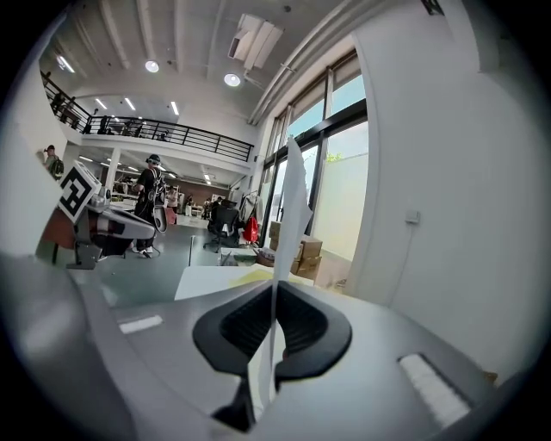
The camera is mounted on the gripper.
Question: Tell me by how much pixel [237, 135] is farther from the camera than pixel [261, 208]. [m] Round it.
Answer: about 1.1 m

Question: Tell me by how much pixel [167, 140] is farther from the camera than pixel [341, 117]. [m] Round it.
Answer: about 2.0 m

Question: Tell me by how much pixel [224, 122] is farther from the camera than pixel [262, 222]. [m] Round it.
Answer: about 0.7 m

